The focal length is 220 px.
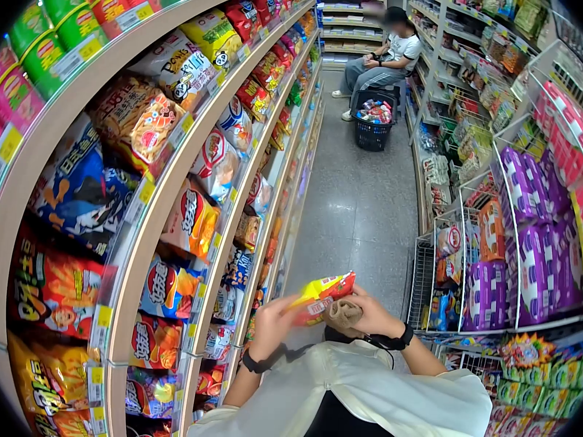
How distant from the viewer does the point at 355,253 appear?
1.480m

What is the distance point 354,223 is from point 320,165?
0.619m

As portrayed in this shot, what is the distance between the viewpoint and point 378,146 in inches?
67.71

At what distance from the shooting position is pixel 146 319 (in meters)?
0.400

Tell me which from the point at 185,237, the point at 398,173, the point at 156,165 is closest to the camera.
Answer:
the point at 156,165

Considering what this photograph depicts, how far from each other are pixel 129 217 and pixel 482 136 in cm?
151.4

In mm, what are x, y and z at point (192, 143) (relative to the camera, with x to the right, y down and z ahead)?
(-201, -152, 404)

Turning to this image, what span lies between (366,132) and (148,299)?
174.4 centimetres

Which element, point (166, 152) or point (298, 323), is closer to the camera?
point (166, 152)

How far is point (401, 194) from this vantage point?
5.263ft

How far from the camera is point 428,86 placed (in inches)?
49.62

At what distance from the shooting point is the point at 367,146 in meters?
1.773

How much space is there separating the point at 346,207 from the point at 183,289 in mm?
1368

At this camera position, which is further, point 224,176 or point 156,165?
point 224,176

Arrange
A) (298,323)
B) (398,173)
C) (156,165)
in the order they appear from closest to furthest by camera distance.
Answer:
(156,165)
(298,323)
(398,173)

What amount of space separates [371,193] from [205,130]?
1.468 meters

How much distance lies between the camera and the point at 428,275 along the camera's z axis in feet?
4.108

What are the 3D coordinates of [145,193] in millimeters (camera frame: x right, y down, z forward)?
(-248, -42, 318)

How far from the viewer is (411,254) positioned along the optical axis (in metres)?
1.392

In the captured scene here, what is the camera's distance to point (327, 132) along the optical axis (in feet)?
6.657

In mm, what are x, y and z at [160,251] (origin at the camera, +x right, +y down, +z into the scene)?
(-368, 92, 543)

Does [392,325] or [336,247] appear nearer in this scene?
[392,325]

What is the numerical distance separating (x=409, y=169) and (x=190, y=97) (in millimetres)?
1781
